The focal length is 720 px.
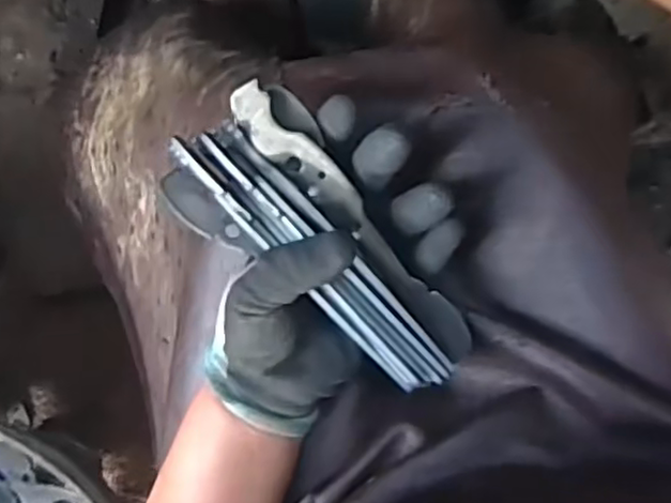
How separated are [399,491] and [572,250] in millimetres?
162

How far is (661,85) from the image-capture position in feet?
2.145

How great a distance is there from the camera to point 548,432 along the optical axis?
1.275 ft

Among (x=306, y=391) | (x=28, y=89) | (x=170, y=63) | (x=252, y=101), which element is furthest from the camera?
(x=28, y=89)

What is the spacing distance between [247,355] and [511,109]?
194mm

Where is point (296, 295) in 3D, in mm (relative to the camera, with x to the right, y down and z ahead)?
(-19, 21, 347)

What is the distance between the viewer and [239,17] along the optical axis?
0.850 meters

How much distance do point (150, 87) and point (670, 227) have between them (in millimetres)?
673

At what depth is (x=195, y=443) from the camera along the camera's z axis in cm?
38.4

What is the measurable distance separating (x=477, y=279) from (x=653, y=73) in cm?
35.4

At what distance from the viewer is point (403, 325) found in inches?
14.42

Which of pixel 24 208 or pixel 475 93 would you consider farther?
pixel 24 208

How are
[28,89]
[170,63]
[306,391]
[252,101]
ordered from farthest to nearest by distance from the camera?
[28,89]
[170,63]
[306,391]
[252,101]

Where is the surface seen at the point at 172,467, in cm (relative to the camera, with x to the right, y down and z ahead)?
(-8.8, 11.7, 38.7)

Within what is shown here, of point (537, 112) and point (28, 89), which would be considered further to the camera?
point (28, 89)

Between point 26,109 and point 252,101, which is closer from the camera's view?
point 252,101

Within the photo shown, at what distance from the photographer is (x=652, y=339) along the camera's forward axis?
0.931 metres

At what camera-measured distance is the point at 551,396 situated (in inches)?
16.34

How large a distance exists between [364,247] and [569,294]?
0.407ft

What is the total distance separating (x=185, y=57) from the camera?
0.512m

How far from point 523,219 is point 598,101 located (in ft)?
0.540

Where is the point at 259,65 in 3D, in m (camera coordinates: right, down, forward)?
(-0.047, -0.115, 0.442)

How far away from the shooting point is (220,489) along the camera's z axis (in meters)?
0.379
